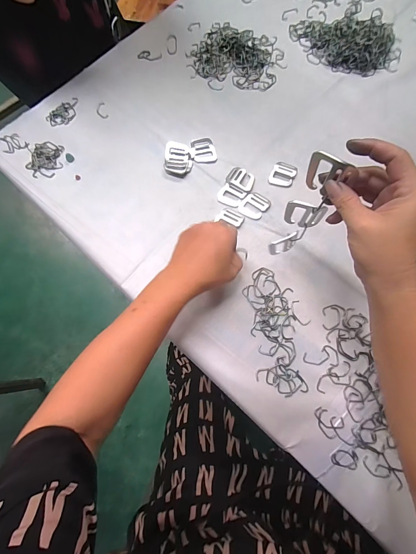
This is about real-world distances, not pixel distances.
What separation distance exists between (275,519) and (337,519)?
0.315ft

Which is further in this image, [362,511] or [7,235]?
[7,235]

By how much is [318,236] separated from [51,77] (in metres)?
0.71

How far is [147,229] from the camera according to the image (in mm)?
444

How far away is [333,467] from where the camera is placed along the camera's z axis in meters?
0.34

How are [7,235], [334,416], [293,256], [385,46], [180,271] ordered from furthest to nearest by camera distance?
1. [7,235]
2. [385,46]
3. [293,256]
4. [334,416]
5. [180,271]

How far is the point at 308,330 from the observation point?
38.9cm

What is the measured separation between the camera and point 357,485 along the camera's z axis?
33.5 centimetres

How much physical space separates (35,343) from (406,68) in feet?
5.03

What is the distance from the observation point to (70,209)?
0.46 m

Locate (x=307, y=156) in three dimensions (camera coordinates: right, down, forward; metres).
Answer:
(0.169, -0.206, 0.464)

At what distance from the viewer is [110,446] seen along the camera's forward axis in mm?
1097

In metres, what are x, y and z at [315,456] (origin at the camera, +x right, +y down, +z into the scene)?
(0.135, 0.227, 0.345)

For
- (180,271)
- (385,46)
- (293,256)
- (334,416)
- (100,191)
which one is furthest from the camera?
(385,46)

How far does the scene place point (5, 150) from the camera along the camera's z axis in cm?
50.1

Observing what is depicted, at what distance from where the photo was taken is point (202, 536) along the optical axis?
359mm

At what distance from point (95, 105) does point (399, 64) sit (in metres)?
0.60

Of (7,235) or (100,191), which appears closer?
(100,191)

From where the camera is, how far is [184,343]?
15.47 inches

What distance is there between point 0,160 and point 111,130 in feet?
0.68

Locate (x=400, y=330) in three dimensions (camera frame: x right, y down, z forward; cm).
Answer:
(16.7, 4.7, 23.7)

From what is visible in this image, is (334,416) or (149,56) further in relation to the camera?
(149,56)

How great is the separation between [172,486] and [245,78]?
737 mm
